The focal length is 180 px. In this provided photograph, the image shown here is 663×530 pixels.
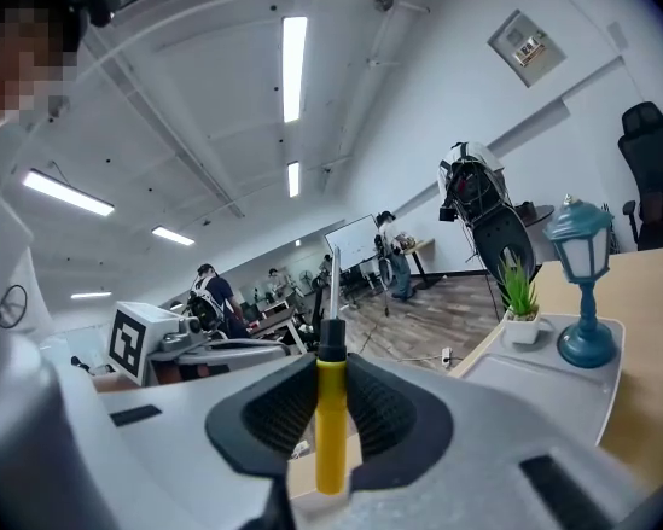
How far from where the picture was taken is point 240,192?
3843 millimetres

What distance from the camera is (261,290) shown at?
499.9 cm

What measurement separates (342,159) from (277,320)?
3.512 metres

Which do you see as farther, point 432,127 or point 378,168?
point 378,168

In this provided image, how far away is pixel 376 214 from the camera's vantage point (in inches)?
156.45

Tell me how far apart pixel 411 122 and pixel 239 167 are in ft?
9.982

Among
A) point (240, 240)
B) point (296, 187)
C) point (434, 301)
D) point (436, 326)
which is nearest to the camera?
point (436, 326)

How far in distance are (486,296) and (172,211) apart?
564.9cm

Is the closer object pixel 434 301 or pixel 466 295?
pixel 466 295

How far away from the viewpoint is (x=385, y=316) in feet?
8.764

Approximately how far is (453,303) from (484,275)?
2.453 feet

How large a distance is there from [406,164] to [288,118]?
182.5 cm

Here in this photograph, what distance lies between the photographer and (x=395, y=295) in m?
3.018

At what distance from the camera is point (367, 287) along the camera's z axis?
5.155 meters

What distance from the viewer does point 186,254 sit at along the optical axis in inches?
166.87

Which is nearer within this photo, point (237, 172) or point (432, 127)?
point (432, 127)

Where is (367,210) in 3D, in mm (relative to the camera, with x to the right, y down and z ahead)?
(873, -1311, 4239)

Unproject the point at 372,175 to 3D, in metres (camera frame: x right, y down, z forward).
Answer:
(0.826, -1.797, 3.398)

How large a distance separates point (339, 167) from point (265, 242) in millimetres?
2801

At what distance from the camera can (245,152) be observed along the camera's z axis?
9.056 feet

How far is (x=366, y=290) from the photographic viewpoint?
4937mm

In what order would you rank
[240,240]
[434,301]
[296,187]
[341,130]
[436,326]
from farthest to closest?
[240,240]
[296,187]
[341,130]
[434,301]
[436,326]

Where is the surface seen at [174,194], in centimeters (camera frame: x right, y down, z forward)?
(-307.5, -137.9, 277.4)
